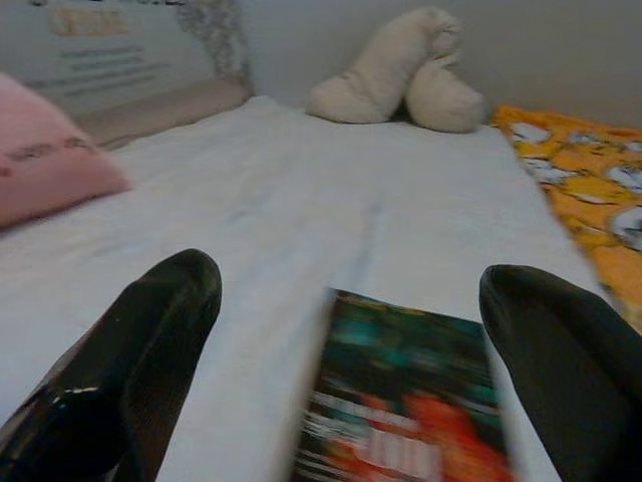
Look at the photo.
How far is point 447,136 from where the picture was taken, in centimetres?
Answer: About 95.3 centimetres
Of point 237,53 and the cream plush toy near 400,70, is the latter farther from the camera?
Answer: No
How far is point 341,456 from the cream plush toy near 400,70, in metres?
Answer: About 0.973 metres
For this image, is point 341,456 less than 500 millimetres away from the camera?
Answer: Yes
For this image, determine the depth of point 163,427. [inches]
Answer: About 2.8 inches
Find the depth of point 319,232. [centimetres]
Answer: About 50.2 centimetres
